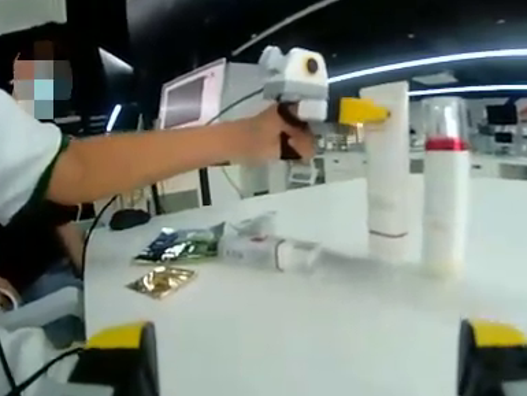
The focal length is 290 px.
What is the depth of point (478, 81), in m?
4.365
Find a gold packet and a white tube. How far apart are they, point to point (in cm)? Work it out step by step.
Gold packet: at (160, 281), depth ≈ 27.0 cm
White tube: at (385, 137), depth ≈ 27.3 cm
Offset across the image ≈ 27.5 cm
Depth offset = 27.3 - 27.0 = 0.3 cm
Total distance = √(offset across the image² + depth offset²) = √(27.5² + 0.3²) = 27.5 cm
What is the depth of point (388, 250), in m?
0.291
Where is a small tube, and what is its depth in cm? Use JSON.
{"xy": [446, 163], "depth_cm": 22.8}
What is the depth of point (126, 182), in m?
0.324
